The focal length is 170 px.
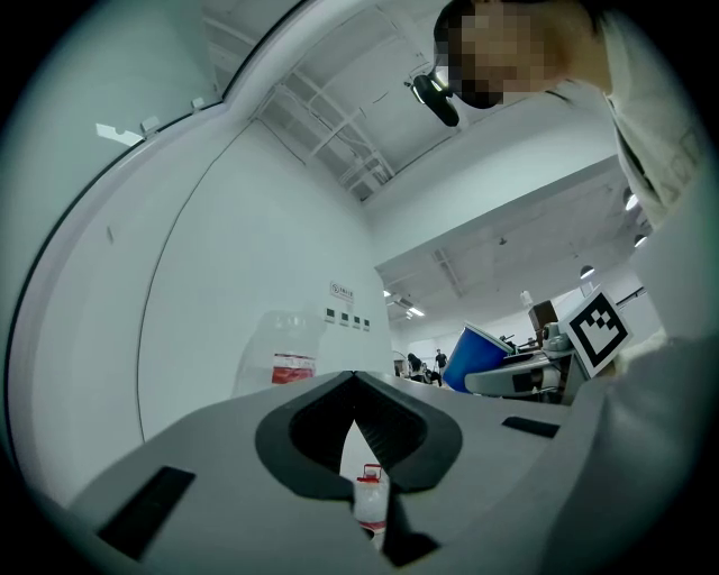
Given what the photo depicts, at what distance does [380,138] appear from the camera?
69.52 inches

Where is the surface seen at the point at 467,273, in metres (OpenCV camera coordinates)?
(3.018, -0.385, 4.211)

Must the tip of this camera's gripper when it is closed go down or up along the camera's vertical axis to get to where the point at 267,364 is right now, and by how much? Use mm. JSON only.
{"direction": "down", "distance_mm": 218}

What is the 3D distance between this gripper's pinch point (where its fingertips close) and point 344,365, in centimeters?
105.8

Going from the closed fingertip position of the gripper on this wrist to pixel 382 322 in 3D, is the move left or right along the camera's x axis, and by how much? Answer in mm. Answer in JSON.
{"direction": "right", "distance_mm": 229}

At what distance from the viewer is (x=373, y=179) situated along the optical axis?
2.09 meters

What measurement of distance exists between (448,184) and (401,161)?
0.91 meters

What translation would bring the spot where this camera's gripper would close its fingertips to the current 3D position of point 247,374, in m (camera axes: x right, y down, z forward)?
(-0.413, 0.266, 0.403)

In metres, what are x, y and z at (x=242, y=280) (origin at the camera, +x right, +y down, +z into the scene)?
(-0.559, -0.034, 0.718)

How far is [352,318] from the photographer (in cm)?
130.0

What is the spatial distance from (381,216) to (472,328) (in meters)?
2.19

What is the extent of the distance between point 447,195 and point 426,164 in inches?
26.89

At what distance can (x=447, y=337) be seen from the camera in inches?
199.75

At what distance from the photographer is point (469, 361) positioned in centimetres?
17.7

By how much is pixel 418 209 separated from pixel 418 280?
281.5 centimetres

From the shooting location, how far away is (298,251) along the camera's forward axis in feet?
3.55

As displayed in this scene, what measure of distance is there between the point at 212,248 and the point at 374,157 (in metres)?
2.00

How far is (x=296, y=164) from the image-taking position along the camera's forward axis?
1.39 meters

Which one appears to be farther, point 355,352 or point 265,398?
point 355,352

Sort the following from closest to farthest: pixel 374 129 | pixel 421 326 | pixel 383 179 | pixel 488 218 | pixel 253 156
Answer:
1. pixel 253 156
2. pixel 488 218
3. pixel 374 129
4. pixel 383 179
5. pixel 421 326

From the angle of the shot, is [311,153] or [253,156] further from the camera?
[311,153]

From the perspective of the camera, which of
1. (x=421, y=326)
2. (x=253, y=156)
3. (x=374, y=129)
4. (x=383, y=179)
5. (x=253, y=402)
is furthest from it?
(x=421, y=326)

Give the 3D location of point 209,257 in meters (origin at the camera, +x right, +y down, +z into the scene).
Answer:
(-0.672, -0.134, 0.612)

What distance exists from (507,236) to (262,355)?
15.313 feet

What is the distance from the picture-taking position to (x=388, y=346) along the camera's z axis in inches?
62.76

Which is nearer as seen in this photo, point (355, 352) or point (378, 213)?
point (355, 352)

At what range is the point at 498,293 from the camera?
4.46 m
